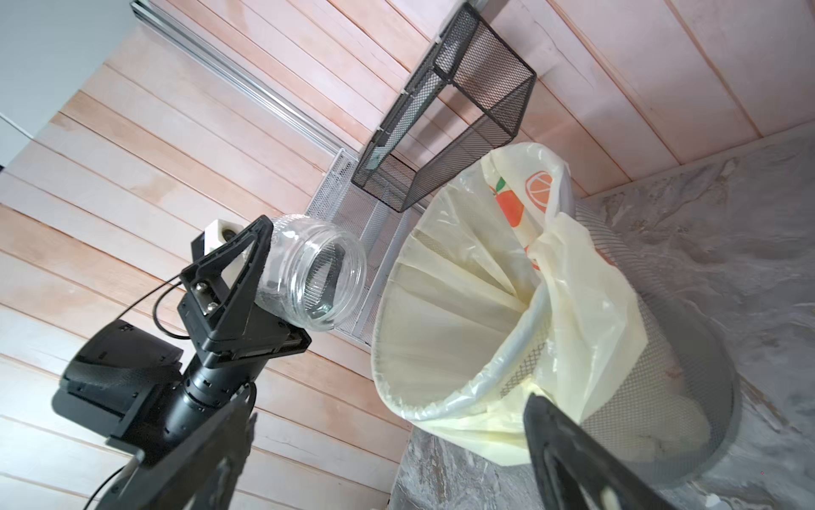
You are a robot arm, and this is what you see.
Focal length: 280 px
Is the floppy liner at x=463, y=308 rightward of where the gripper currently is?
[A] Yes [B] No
[A]
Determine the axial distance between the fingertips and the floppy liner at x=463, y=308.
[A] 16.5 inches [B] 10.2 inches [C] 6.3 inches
[B]
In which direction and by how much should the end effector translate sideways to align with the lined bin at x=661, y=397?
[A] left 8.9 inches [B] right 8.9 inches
[B]
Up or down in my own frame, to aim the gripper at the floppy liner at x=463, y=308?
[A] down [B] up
[A]
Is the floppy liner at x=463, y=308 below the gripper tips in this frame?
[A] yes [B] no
[B]
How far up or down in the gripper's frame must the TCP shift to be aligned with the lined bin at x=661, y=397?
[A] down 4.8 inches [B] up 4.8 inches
[A]
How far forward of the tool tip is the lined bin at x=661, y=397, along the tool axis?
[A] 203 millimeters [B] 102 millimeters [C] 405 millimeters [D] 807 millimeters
[B]
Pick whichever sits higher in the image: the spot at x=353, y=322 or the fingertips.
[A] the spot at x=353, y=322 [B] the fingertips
[A]
